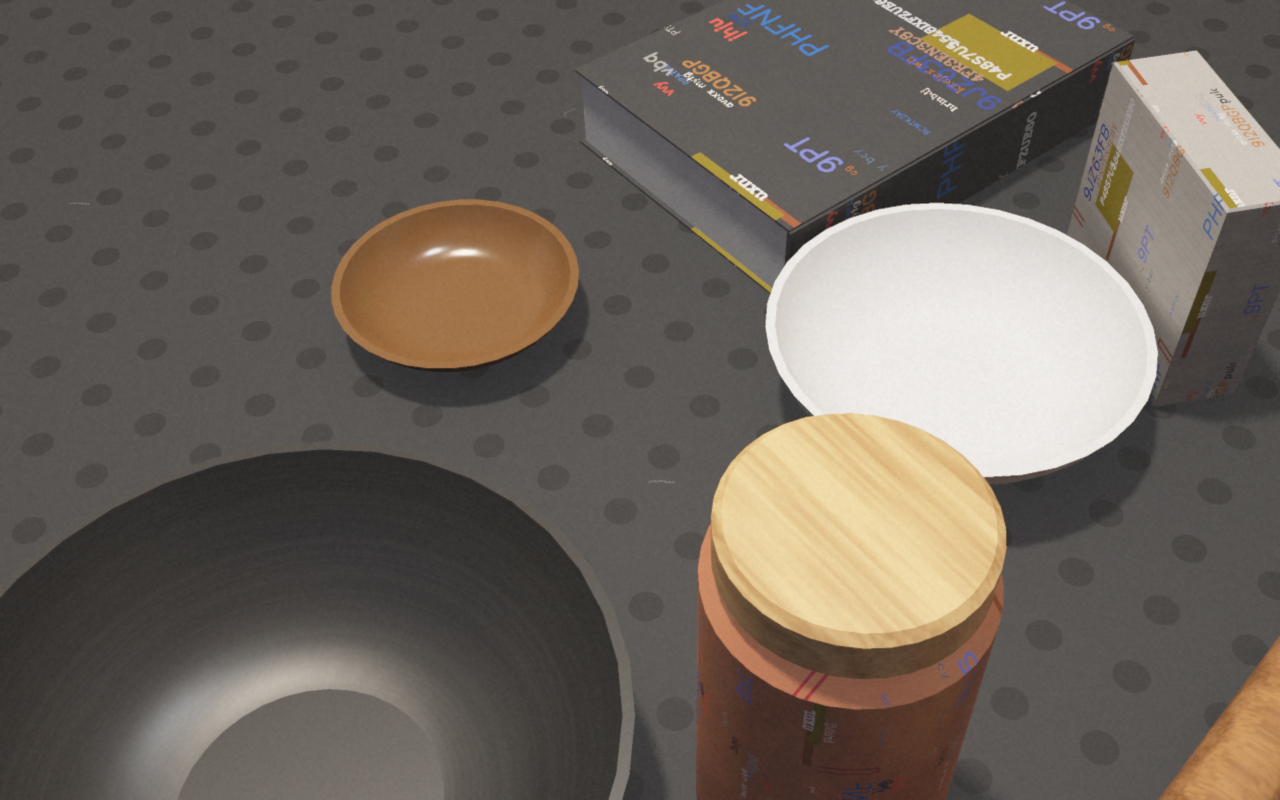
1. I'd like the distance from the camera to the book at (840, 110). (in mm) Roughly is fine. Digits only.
514
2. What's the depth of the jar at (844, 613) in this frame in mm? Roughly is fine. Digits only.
255
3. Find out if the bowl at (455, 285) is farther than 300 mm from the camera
Yes.
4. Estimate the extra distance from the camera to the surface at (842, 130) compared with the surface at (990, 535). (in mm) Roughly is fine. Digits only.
239
